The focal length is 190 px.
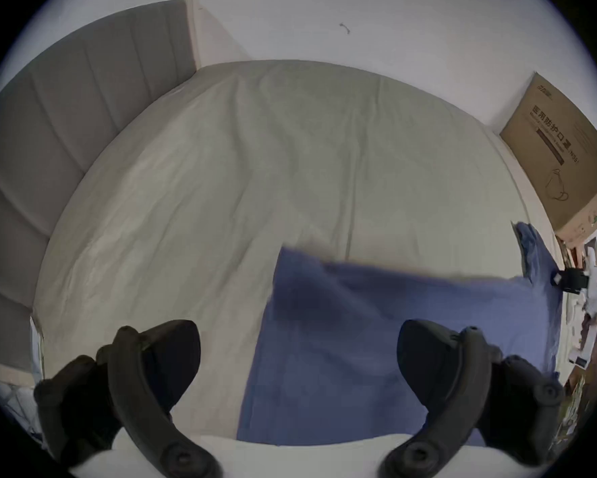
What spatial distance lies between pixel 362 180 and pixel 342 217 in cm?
6.7

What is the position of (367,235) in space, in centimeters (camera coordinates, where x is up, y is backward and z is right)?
(0.3, -19.3, 7.2)

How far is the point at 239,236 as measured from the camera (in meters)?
0.185

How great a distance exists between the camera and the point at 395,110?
1.141 ft

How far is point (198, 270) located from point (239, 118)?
0.266m

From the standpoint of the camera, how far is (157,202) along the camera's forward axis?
0.200m

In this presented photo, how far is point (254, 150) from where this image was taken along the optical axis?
9.56 inches

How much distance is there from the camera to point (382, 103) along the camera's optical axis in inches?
14.00

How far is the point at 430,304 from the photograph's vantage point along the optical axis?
15.9cm

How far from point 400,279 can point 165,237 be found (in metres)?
0.251

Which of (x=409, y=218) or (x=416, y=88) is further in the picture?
(x=416, y=88)

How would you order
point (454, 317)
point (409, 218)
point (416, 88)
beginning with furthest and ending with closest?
point (416, 88)
point (409, 218)
point (454, 317)

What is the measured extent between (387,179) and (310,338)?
21.5cm

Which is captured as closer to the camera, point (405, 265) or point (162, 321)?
point (162, 321)

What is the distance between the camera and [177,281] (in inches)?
6.34

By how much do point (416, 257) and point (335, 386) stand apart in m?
0.153

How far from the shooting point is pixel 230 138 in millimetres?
255

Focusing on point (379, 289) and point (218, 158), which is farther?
point (218, 158)

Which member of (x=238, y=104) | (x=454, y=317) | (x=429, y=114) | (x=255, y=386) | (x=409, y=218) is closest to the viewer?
(x=255, y=386)

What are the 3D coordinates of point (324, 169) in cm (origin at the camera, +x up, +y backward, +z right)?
(8.8, -23.2, 3.4)

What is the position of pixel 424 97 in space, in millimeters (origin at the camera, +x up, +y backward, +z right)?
(497, -456, 445)

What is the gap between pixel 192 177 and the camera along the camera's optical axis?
21.9 centimetres

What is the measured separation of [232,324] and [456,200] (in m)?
0.342
